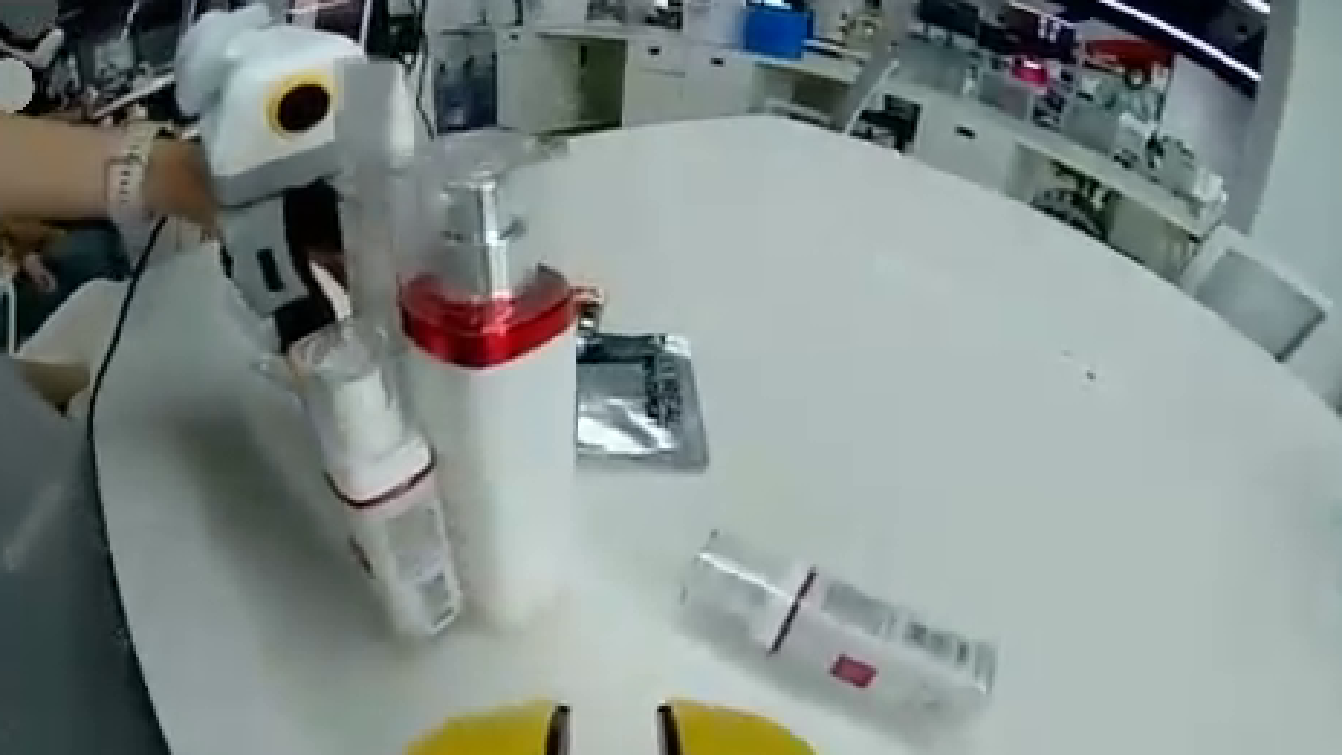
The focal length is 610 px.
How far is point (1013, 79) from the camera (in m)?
2.89
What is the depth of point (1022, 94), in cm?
286.7
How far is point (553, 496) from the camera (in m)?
0.18
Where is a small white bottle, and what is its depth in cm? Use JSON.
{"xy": [380, 461], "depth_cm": 15.3}
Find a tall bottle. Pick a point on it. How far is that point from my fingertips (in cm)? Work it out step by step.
Where the fingertips would meet: pixel (666, 682), depth ≈ 12.8 cm
Tall bottle: pixel (490, 316), depth ≈ 14.2 cm
Forward = object depth − fingertip depth = 14.2 − 12.8 = 1.4 cm
Right of the fingertips ≈ -4.1 cm
Down from the fingertips ≈ -8.3 cm
Straight-line distance = √(forward² + right² + down²) = √(1.4² + (-4.1)² + (-8.3)²) = 9.4 cm
